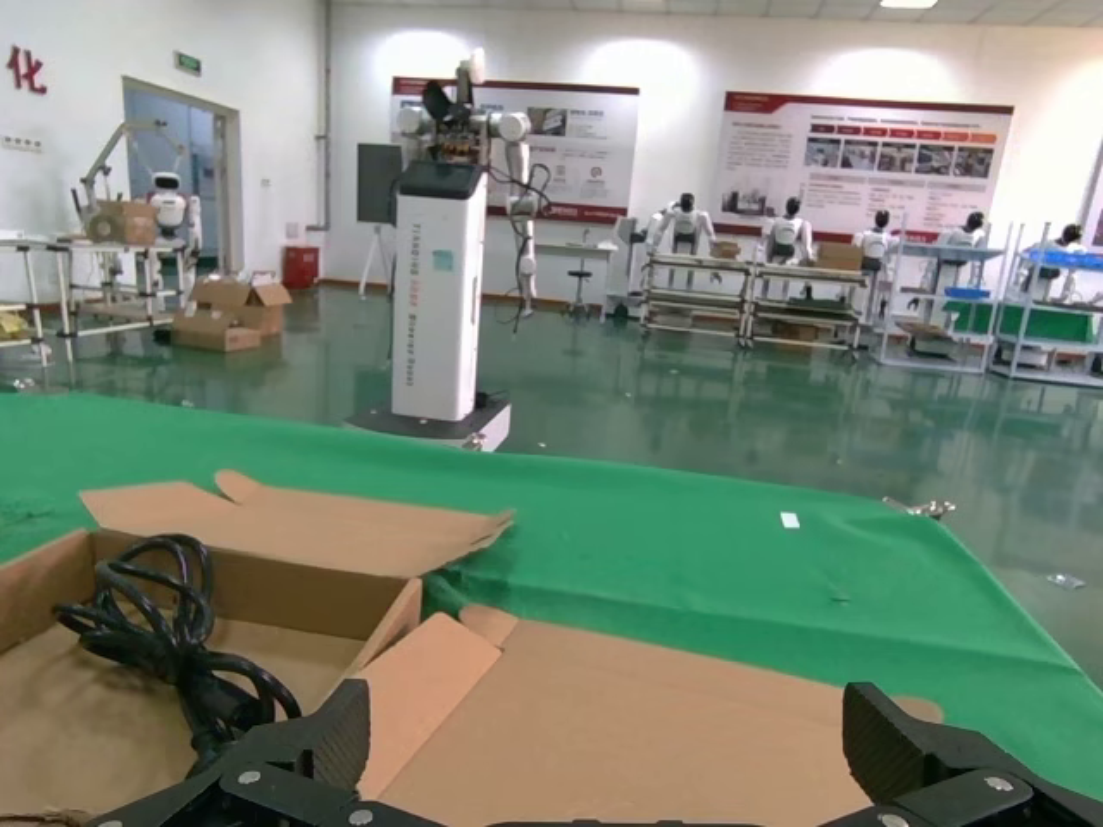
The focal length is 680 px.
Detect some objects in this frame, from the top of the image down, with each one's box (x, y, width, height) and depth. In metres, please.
- white wheeled robot: [348, 50, 195, 401]; 2.543 m
- wall poster: [391, 78, 248, 146]; 6.611 m
- wall poster: [710, 91, 303, 148]; 6.320 m
- humanoid robot: [648, 193, 69, 95]; 6.414 m
- humanoid robot: [762, 196, 53, 102]; 6.295 m
- brown cardboard box: [86, 202, 71, 44]; 4.238 m
- humanoid robot: [853, 210, 43, 109]; 6.106 m
- humanoid robot: [920, 212, 68, 79]; 6.183 m
- humanoid robot: [1020, 224, 67, 79]; 5.813 m
- brown cardboard box: [817, 241, 45, 31]; 6.222 m
- brown cardboard box: [710, 241, 31, 19]; 6.439 m
- metal workbench: [641, 253, 112, 92]; 6.418 m
- brown cardboard box: [191, 279, 100, 57]; 4.934 m
- brown cardboard box: [172, 302, 90, 51]; 4.646 m
- brown cardboard box: [0, 472, 508, 341]; 0.452 m
- black power cable: [53, 534, 249, 241]; 0.337 m
- brown cardboard box: [360, 606, 509, 221]; 0.369 m

